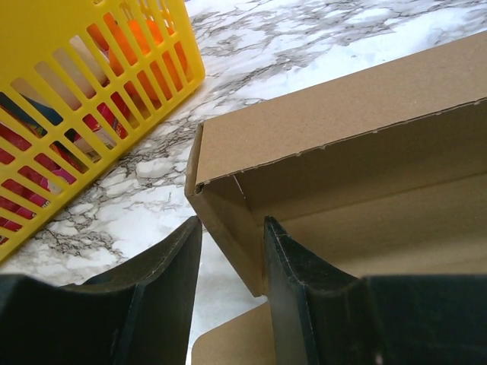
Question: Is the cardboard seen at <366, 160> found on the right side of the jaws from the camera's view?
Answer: yes

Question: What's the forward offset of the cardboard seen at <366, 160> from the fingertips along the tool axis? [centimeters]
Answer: ~3.2cm

